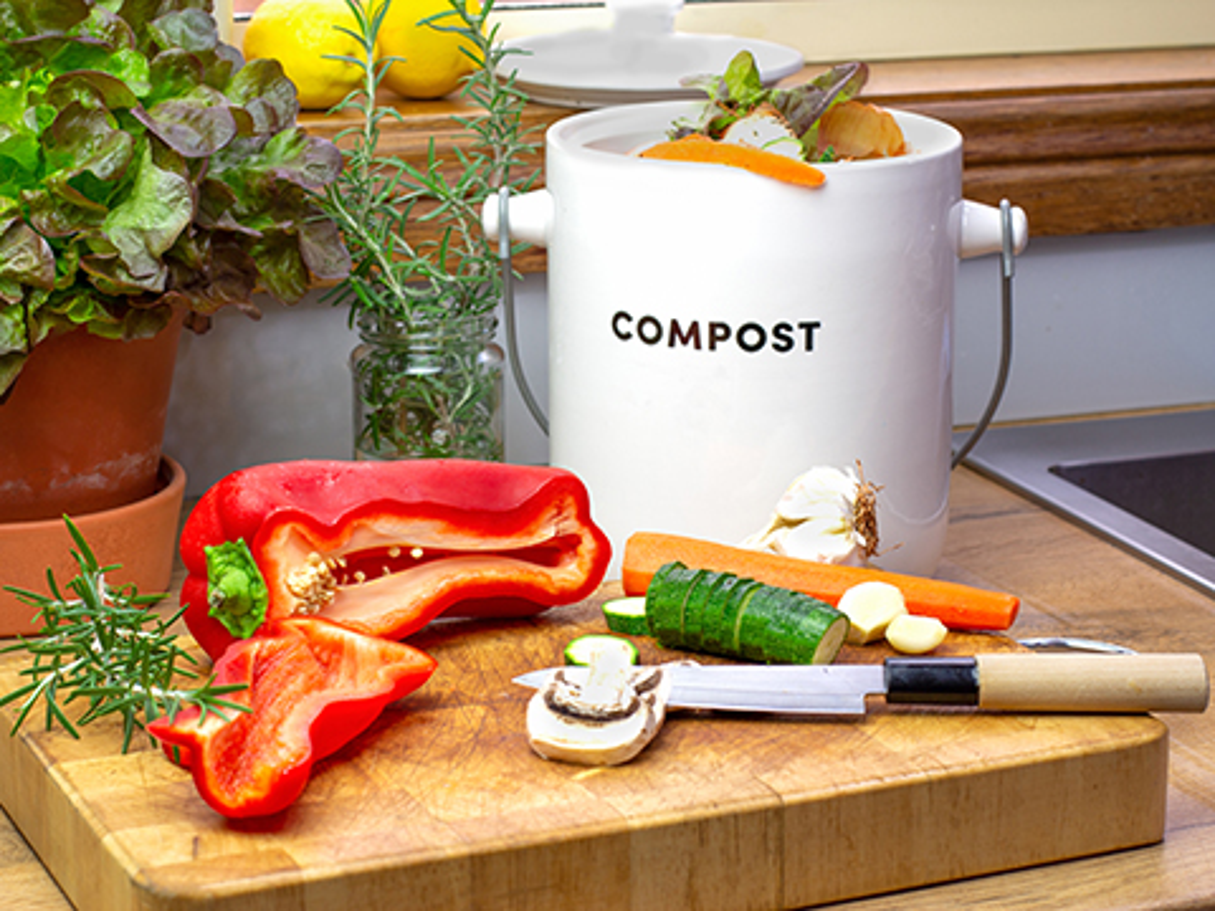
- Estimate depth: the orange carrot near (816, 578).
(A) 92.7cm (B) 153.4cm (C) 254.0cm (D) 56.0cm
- A
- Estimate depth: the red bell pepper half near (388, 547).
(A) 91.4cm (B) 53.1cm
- A
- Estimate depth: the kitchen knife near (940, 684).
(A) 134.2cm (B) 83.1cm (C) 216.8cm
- B
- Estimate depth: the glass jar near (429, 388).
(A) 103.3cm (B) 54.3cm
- A
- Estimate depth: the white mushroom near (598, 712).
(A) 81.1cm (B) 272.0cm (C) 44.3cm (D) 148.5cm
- A
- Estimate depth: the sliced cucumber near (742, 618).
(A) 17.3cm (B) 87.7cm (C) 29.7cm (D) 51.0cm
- B
